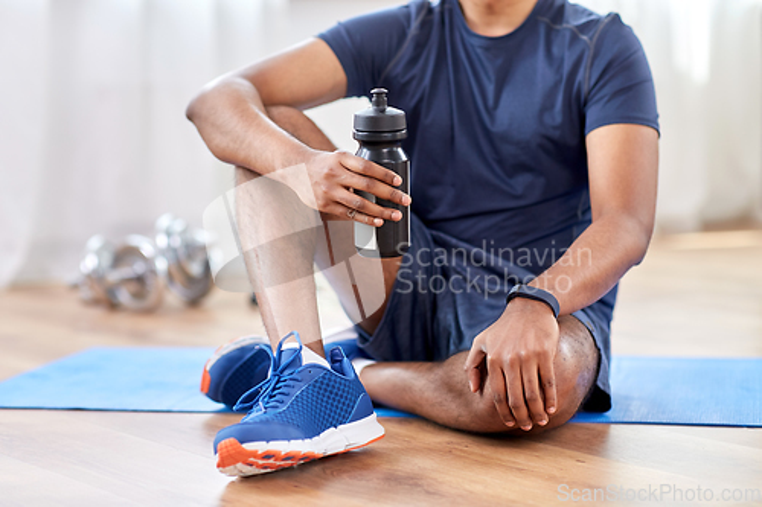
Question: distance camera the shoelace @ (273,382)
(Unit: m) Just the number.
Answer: 1.5

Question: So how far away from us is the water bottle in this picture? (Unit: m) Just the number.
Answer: 1.5

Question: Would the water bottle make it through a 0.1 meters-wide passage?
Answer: yes

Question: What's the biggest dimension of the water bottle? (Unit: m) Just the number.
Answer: 0.2

